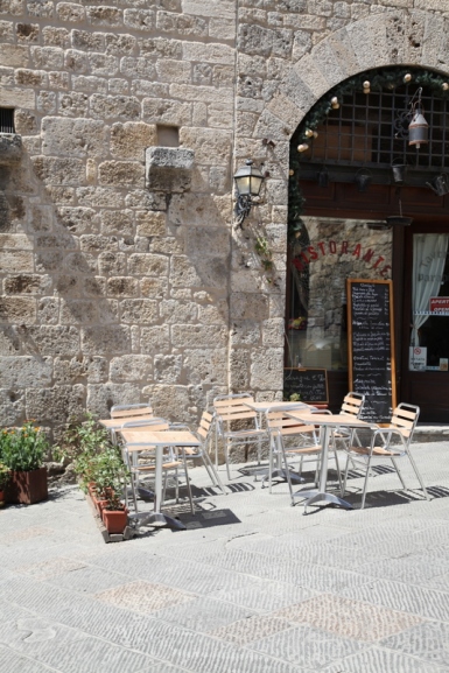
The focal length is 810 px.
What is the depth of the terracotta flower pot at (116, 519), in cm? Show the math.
Edge pixels: (114, 510), (114, 534)
True span ~ 16.3 cm
Span in the image = 534 - 510 = 24 px
Depth = focal length * true span / span in the image = 810 * 16.3 / 24 = 550.1 cm
